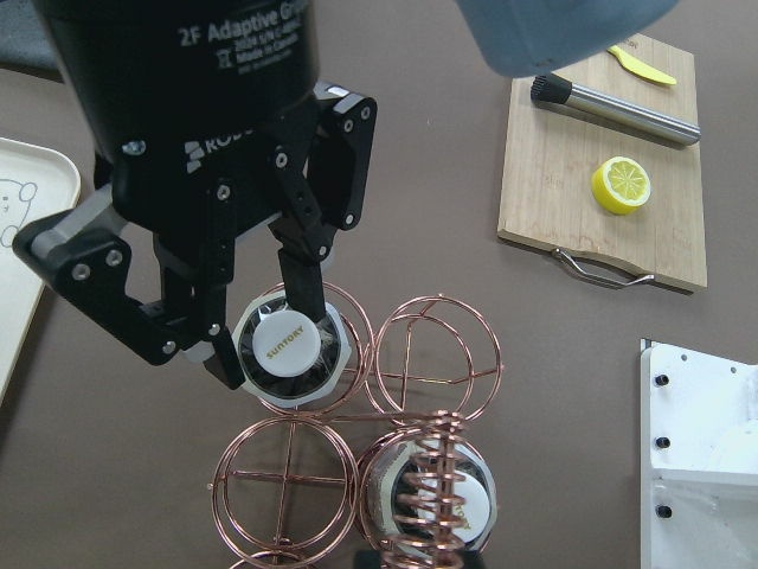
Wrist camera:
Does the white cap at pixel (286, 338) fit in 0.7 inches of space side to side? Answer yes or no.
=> no
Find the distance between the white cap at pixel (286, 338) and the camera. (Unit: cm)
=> about 31 centimeters
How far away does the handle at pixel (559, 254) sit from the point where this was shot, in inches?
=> about 22 inches
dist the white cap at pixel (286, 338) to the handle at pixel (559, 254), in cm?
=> about 35 centimeters
